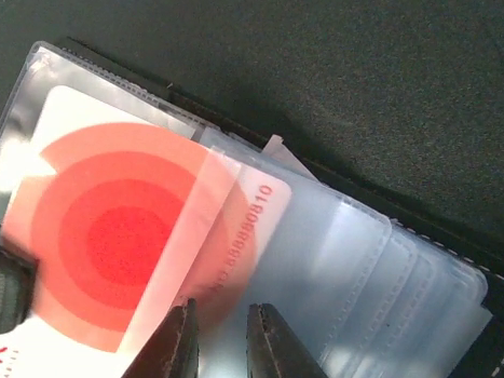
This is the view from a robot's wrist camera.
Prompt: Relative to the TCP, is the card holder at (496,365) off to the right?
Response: yes

